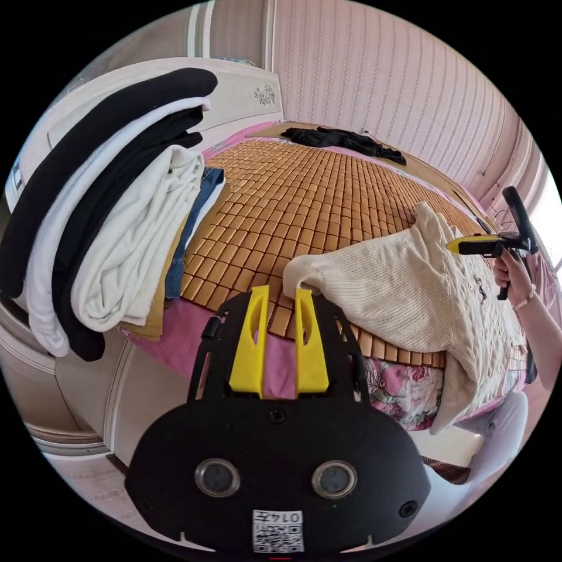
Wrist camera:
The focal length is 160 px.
**Question:** quick q: the spot at (326, 185) farther from cam than the spot at (294, 233)?
**Answer:** Yes

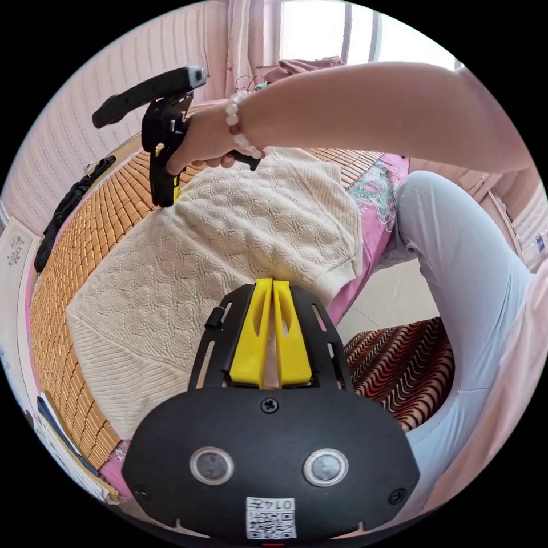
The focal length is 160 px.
**Question:** quick q: the spot at (210, 243) farther from cam than the spot at (385, 217)?
**Answer:** No

